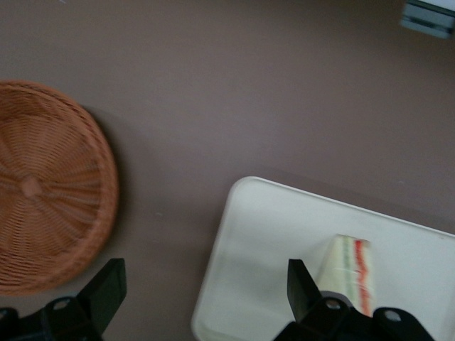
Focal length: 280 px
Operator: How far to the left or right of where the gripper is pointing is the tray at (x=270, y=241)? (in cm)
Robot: 7.5 centimetres to the right.
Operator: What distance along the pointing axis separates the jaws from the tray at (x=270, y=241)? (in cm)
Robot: 23.7 centimetres.
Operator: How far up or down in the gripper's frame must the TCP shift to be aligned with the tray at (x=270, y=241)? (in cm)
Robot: 8.9 centimetres down.
